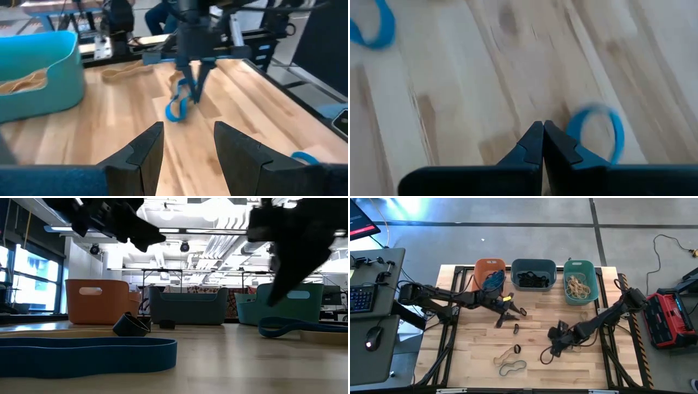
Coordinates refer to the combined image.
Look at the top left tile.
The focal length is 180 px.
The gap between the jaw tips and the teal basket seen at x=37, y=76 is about 43.9 cm.
